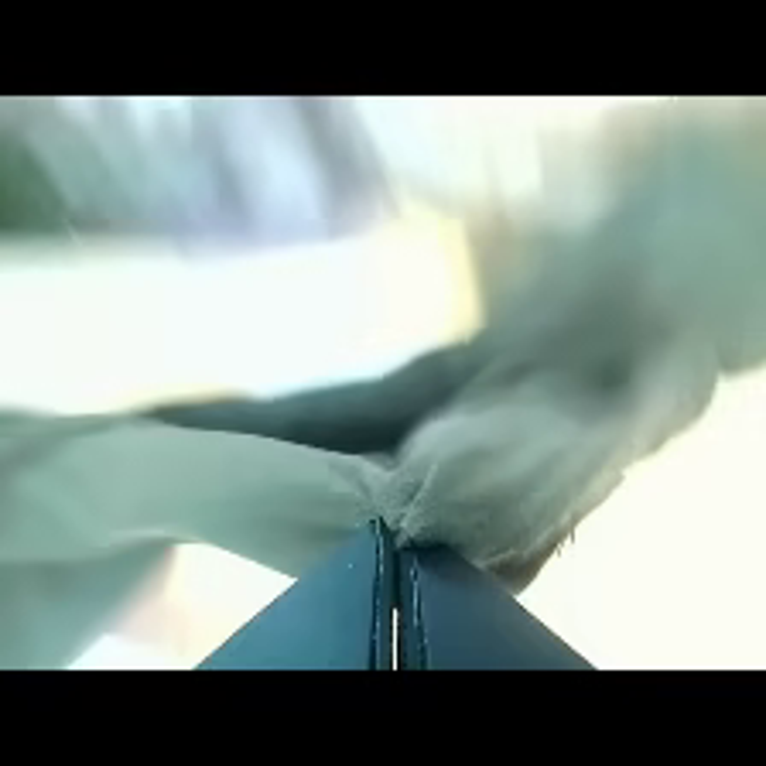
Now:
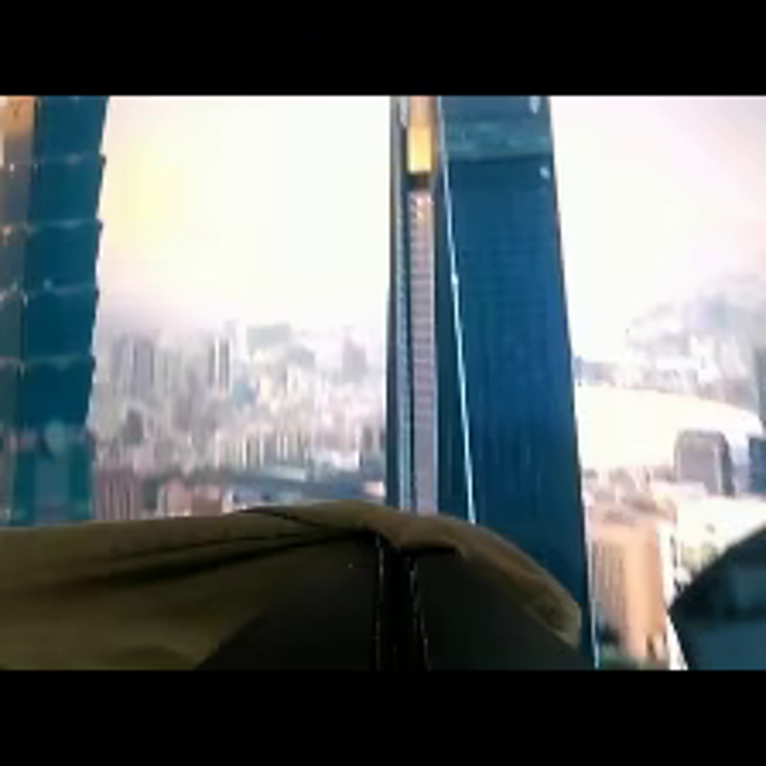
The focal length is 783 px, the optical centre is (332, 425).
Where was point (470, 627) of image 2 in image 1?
on the gripper
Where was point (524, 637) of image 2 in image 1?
on the gripper
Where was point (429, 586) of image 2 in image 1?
on the gripper
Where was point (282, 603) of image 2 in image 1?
on the gripper
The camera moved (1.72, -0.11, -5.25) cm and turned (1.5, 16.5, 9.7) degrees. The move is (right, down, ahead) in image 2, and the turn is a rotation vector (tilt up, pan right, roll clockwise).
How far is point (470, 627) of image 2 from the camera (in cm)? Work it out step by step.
In image 1: it moves with the camera, so can't triangulate
Depth by eye ~ 11.1 cm
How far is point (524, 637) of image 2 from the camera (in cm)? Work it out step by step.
In image 1: it moves with the camera, so can't triangulate
Depth by eye ~ 10.8 cm
